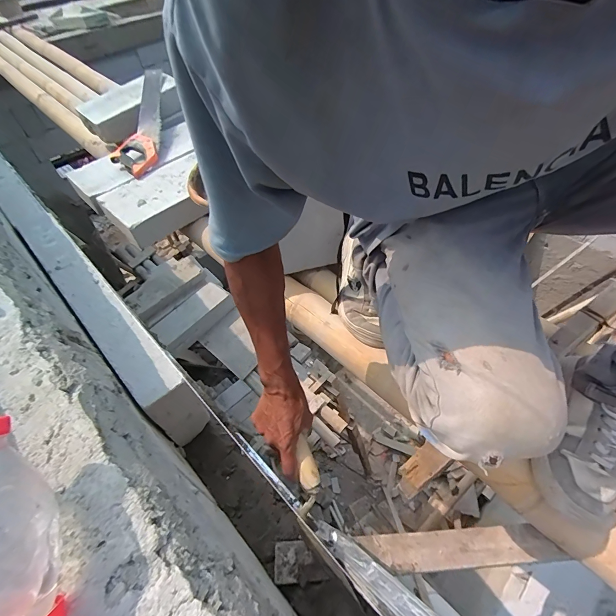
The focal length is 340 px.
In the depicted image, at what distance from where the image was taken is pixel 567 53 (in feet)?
0.575

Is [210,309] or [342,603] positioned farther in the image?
[210,309]

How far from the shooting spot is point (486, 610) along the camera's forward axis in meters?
1.808

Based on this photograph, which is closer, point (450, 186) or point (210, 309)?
point (450, 186)

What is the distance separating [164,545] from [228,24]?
1.160ft

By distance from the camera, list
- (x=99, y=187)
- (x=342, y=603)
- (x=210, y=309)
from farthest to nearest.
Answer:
(x=210, y=309), (x=99, y=187), (x=342, y=603)

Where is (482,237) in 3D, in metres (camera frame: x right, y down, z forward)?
(0.196, -0.079, 0.383)

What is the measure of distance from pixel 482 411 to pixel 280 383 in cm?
27.0

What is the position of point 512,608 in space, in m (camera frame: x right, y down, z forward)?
(0.974, 1.430, 1.632)

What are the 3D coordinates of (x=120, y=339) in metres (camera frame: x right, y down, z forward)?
(-0.314, 0.053, 0.575)

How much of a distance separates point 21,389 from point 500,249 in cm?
49.9

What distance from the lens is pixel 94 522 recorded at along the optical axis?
26.5 cm

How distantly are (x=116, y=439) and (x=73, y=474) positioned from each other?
0.044 m

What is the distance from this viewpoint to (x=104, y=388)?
1.184 feet

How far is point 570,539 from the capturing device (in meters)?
0.469

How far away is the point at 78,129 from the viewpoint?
149.2 centimetres

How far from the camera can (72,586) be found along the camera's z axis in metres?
0.244

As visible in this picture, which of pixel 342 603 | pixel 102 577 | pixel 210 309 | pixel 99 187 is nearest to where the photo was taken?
pixel 102 577

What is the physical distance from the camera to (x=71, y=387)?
1.057ft

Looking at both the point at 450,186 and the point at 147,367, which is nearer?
the point at 450,186

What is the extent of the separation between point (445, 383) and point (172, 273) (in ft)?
8.034

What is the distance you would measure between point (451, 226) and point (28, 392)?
17.92 inches

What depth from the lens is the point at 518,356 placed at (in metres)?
0.309
